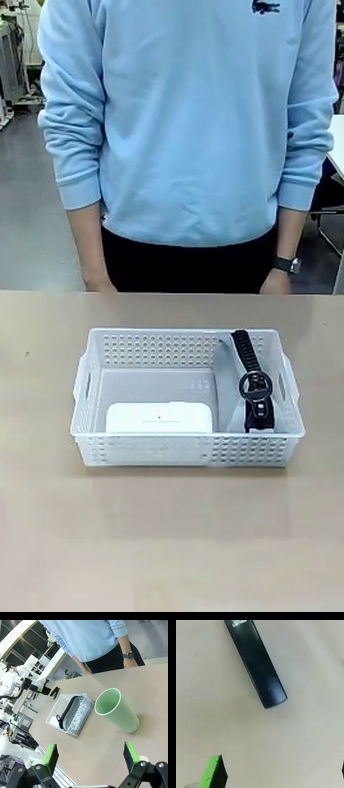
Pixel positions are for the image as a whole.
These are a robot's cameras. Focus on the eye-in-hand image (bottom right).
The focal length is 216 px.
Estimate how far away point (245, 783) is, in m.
0.289
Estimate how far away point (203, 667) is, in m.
0.266
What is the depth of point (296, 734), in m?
0.300
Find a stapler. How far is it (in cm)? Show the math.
Location: (254, 659)
Opposite edges: (244, 664), (267, 653)
Span in pixels = sqrt((267 - 244)**2 + (664 - 653)**2) = 25 px
True span ~ 3.1 cm
Depth = focal length * true span / span in pixels = 216 * 3.1 / 25 = 26.8 cm
